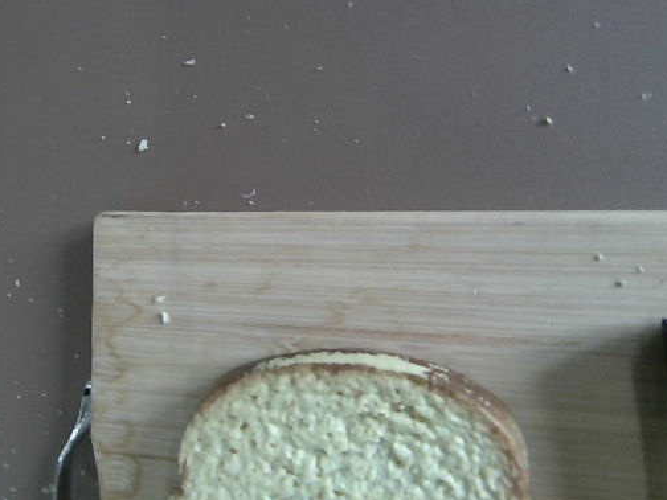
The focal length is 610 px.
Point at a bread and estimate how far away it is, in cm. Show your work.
Position in the image: (338, 438)
Endpoints: (183, 439), (522, 439)
Size in the image = 522 - 183 = 339 px
True size ≈ 10.0 cm
Depth = focal length * true size / size in the image = 610 * 10.0 / 339 = 18.0 cm
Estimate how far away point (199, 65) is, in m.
0.234
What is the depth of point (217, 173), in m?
0.230
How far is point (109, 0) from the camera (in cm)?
24.4
